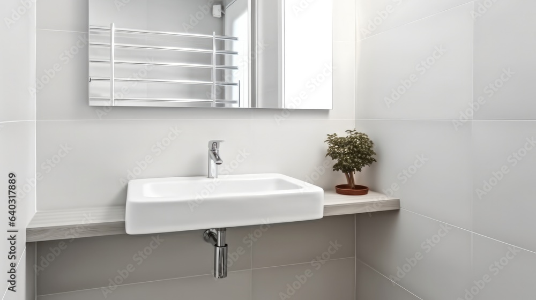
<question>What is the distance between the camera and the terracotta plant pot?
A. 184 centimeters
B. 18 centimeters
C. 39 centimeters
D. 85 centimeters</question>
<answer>A</answer>
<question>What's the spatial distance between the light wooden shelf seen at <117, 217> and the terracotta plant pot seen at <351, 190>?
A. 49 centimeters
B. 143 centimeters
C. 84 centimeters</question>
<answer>C</answer>
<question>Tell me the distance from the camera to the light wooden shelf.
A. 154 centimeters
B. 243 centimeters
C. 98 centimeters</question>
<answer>A</answer>
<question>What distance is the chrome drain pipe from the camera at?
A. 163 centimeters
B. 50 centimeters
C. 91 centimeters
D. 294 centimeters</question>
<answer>A</answer>
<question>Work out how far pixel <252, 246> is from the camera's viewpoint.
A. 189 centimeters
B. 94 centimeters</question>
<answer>A</answer>
